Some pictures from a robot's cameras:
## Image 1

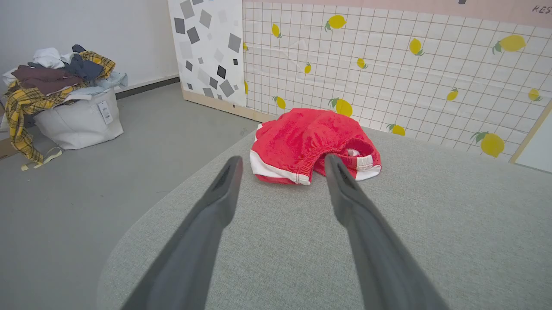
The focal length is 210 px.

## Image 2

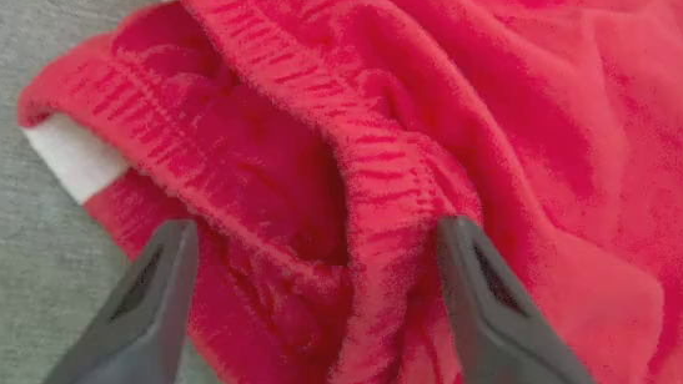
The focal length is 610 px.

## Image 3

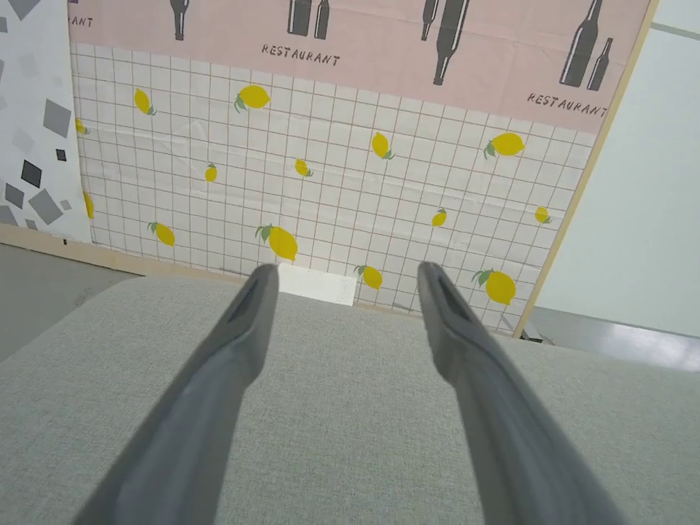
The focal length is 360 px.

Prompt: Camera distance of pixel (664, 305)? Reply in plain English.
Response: In camera coordinates, pixel (664, 305) has a depth of 1.134 m.

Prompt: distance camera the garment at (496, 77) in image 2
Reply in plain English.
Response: The distance between the camera and the garment at (496, 77) in image 2 comes out to 0.138 m.

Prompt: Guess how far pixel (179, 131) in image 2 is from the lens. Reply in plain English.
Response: The estimated depth of pixel (179, 131) in image 2 from the camera is 0.117 m.

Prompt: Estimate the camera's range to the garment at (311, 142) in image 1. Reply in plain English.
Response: From the lens, the garment at (311, 142) in image 1 is about 0.312 m away.

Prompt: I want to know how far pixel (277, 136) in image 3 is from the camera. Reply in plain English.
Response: Along the camera's viewing axis, pixel (277, 136) in image 3 is 0.831 m out.

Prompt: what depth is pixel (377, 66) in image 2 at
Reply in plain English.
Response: The camera sees pixel (377, 66) in image 2 at a depth of 0.127 m.

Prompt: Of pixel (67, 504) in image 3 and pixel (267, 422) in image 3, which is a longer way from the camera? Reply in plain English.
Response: Seen from the camera, of pixel (67, 504) in image 3 and pixel (267, 422) in image 3 the further one is pixel (267, 422) in image 3.

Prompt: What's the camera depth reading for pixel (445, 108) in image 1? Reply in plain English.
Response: The distance between the camera and pixel (445, 108) in image 1 comes out to 0.802 m.

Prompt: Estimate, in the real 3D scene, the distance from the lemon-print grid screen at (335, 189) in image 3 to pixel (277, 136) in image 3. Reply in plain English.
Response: A string stretched from the lemon-print grid screen at (335, 189) in image 3 to pixel (277, 136) in image 3 would measure 0.186 m.

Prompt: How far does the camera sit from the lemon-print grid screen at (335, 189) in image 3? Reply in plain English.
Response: Relative to the camera, the lemon-print grid screen at (335, 189) in image 3 sits at a depth of 0.877 m.

